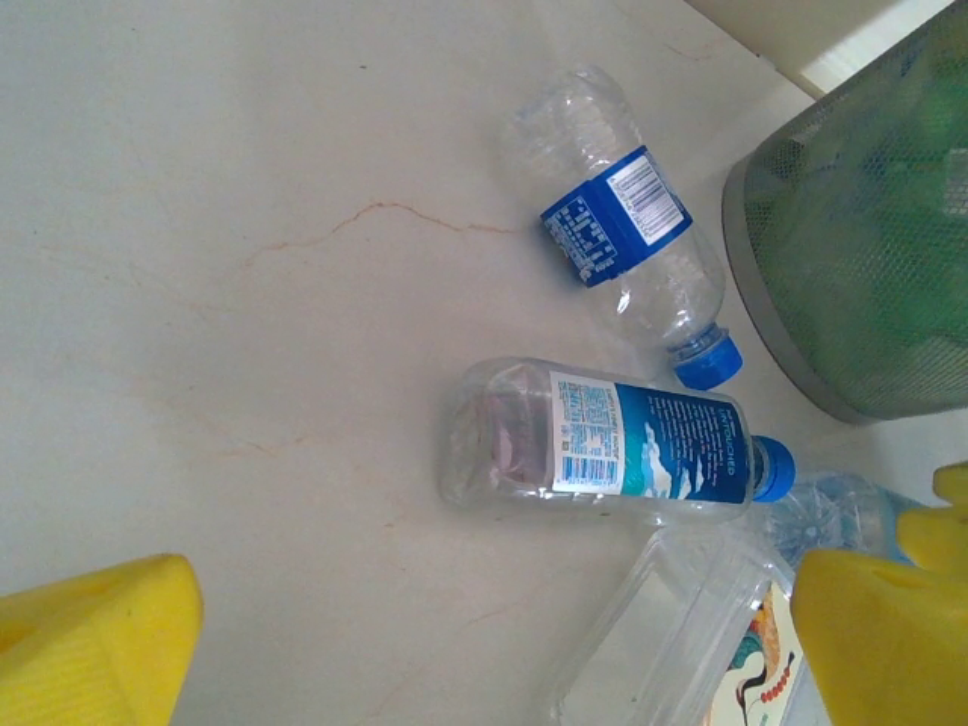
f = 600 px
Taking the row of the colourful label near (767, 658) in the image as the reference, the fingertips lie above it.
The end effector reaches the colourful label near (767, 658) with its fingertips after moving 4 inches to the right, 4 inches down and 3 inches forward.
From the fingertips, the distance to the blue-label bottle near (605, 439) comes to 5 inches.
